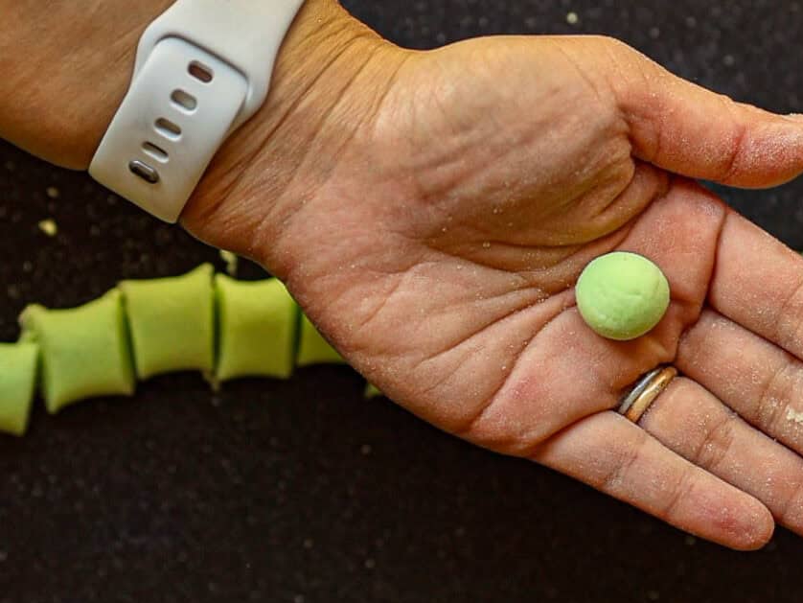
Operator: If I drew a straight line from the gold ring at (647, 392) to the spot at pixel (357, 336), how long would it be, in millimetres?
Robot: 72 millimetres.
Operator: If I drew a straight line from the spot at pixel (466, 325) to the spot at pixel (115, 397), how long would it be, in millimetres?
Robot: 119 millimetres.
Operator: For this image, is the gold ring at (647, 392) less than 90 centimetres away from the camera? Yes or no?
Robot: Yes.
